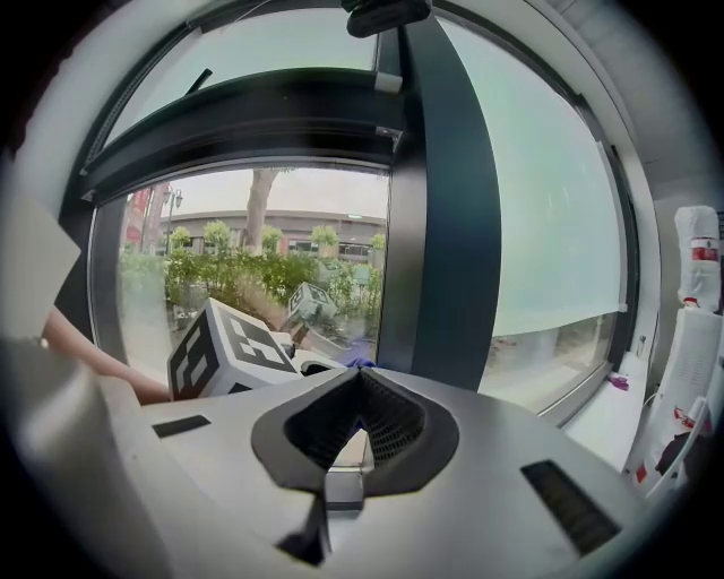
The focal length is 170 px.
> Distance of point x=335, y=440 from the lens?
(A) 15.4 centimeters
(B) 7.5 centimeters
B
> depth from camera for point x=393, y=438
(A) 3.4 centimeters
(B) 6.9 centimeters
B
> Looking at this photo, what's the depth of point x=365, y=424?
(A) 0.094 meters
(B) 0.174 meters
A
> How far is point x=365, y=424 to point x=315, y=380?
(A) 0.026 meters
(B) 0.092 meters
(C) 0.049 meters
C
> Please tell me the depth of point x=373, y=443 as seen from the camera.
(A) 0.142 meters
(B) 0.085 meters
B
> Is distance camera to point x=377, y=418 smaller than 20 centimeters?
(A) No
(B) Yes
B
